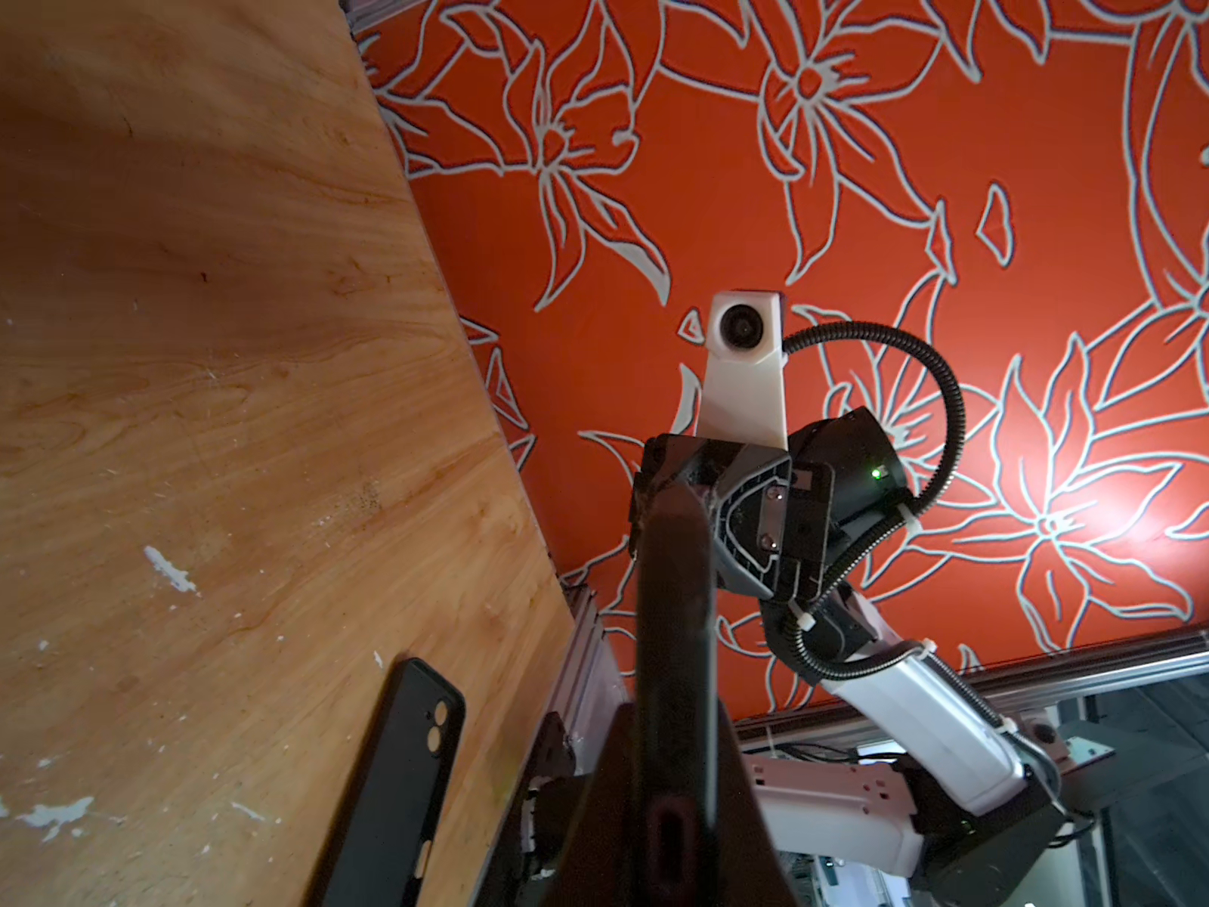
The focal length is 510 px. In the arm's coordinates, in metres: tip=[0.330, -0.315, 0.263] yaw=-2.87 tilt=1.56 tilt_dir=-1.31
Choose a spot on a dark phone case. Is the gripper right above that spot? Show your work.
Dark phone case: at (387, 817)
Going straight down, the gripper lands: left of the image
Gap right in the image ~ 0.179 m
Gap up in the image ~ 0.120 m
Image right, in the arm's axes = (cos(yaw), sin(yaw)) = (cos(-2.87), sin(-2.87)) = (-0.963, -0.268)
Image up, in the arm's axes = (-sin(yaw), cos(yaw)) = (0.268, -0.963)
Move = gap right * image right + gap up * image up = 0.179 * (-0.963, -0.268) + 0.120 * (0.268, -0.963) = (-0.140, -0.164) m
Target = tip + move = (0.330, -0.315) + (-0.140, -0.164) = (0.190, -0.479) m
Length of the move = sqrt((-0.140)**2 + (-0.164)**2) = 0.216 m
Lined up (within 0.02 m)? 0.216 >= 0.02, so no
